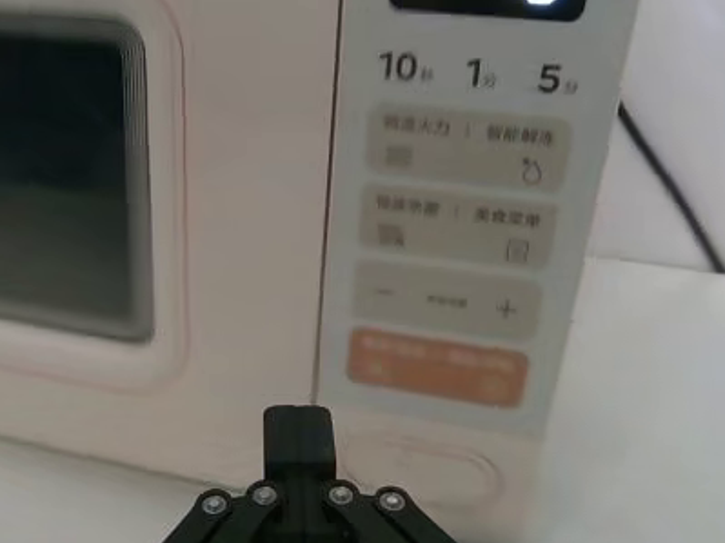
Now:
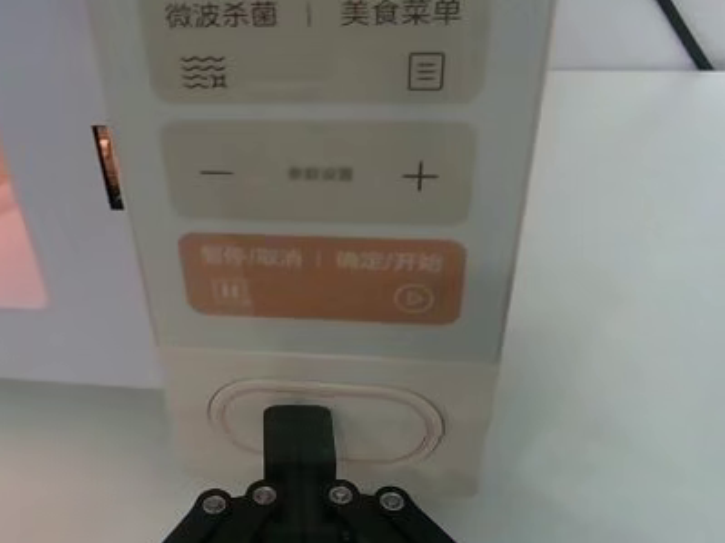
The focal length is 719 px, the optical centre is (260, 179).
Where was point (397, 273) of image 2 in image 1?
[484, 369]
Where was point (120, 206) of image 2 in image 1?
[315, 305]
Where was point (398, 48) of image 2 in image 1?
[503, 236]
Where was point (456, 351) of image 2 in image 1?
[516, 430]
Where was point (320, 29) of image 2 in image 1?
[461, 220]
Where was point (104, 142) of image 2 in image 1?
[317, 264]
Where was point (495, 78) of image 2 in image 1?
[555, 260]
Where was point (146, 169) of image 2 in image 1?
[342, 284]
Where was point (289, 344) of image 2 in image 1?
[407, 410]
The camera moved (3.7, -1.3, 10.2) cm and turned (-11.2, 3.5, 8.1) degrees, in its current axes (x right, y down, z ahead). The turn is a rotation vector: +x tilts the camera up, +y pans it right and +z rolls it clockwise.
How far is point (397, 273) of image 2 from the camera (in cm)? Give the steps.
In image 1: (484, 369)
Lens distortion: small
Corrected for the turn = (484, 369) rotated by (11.2, -3.5, -8.1) degrees = (445, 194)
Parallax in y = 194 - 273 = -79 px
Pixels from centre = 194 - 179 = 15 px
Depth = (focal length · move down - pixels from centre · move ahead) / parallax = (719 · (-1.3) - 15 · 10.2) / (-79) = (-934.7 - 153) / (-79) = -1087.7 / (-79) = 13.8 cm
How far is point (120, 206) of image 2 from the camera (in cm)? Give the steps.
In image 1: (315, 305)
Lens distortion: small
Corrected for the turn = (315, 305) rotated by (11.2, -3.5, -8.1) degrees = (278, 158)
Parallax in x = 278 - 120 = 158 px
Pixels from centre = 278 - 260 = 18 px
Depth = (focal length · move right - pixels from centre · move ahead) / parallax = (719 · 3.7 - 18 · 10.2) / 158 = (2660.3 - 183.6) / 158 = 2476.7 / 158 = 15.7 cm
